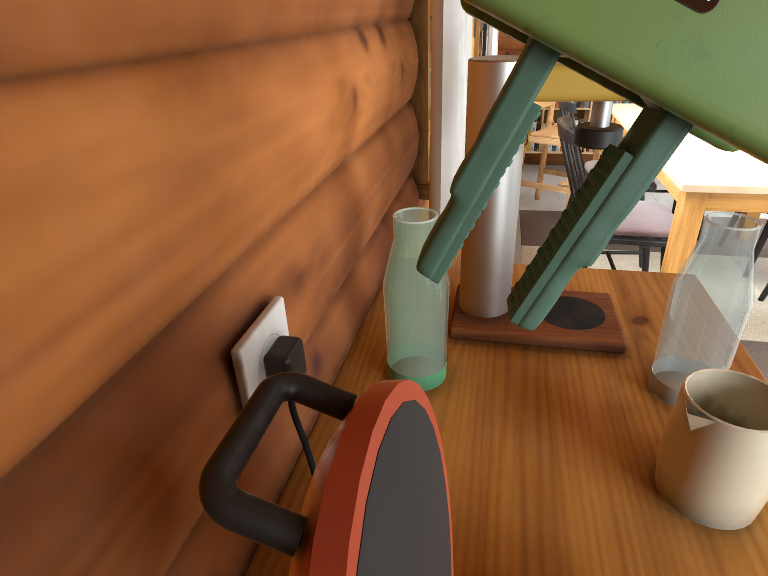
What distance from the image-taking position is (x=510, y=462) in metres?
0.521

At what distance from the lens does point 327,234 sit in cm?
59.6

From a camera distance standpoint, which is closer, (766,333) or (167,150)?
(167,150)

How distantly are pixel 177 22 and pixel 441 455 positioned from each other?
0.312 metres

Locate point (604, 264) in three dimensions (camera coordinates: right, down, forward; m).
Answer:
(1.209, -0.129, 2.852)

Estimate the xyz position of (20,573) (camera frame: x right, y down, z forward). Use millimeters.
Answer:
(-159, 125, 228)

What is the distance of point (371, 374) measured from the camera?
2.147 ft

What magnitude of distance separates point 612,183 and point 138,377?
275 millimetres

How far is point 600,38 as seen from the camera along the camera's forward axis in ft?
0.472

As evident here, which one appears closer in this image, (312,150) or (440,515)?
(440,515)

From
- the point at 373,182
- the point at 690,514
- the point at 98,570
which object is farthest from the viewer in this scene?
the point at 373,182

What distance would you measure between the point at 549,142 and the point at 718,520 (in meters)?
3.113

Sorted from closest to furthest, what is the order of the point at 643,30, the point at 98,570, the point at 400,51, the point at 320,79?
the point at 643,30, the point at 98,570, the point at 320,79, the point at 400,51

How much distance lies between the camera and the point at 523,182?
11.379 feet

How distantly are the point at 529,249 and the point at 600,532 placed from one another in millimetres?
2733

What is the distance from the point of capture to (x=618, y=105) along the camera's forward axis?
2.908 m

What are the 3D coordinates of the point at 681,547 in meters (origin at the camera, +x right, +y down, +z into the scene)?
(0.248, 0.216, 0.433)

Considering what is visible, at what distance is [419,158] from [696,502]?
0.905 meters

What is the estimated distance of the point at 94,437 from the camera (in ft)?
0.898

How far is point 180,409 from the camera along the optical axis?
33.4 cm

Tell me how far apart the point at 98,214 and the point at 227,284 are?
160mm

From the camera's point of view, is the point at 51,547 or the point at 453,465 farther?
the point at 453,465

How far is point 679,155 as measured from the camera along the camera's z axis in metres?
1.947
